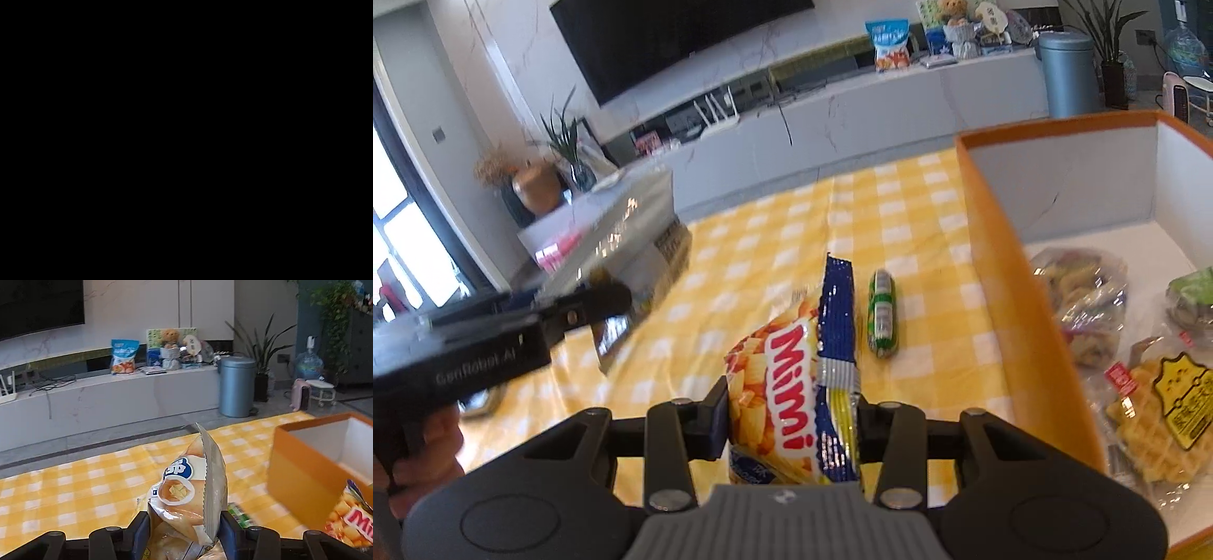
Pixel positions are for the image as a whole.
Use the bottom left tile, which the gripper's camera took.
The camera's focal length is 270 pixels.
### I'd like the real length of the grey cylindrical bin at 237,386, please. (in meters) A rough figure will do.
0.43 m

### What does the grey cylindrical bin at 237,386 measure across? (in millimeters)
242 mm

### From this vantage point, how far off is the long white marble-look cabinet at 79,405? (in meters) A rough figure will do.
1.54 m

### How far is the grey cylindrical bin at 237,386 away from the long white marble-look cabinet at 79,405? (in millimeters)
1035 mm

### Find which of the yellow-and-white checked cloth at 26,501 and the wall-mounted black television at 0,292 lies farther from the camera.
The wall-mounted black television

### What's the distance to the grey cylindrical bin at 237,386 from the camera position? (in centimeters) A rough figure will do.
172 cm

